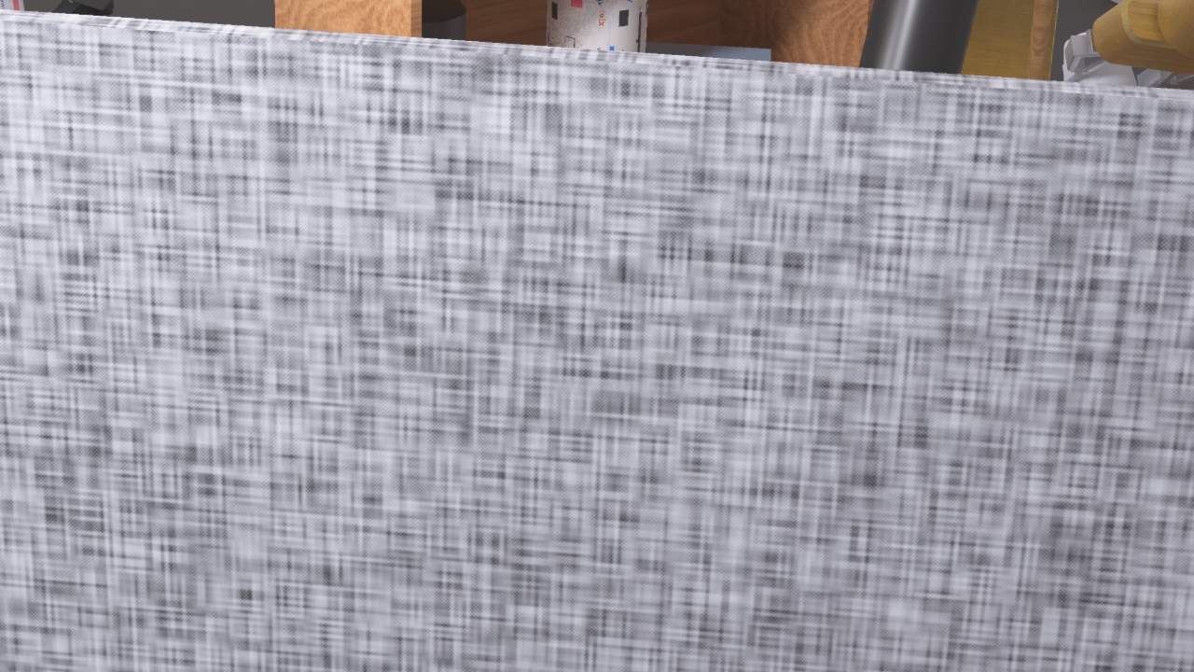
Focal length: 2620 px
Which is nearest the camera out of pixel <1027, 625> and pixel <865, 4>? Answer in JSON. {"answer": "pixel <1027, 625>"}
Looking at this photo, what's the depth of pixel <449, 516> in centimeters? Answer in JSON. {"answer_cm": 170}
Depth to pixel <478, 25>, please. Report lengths in centimeters. Answer in JSON. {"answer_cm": 230}
Would pixel <392, 348> be farther from the viewpoint than pixel <1185, 87>? Answer in JSON. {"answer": false}
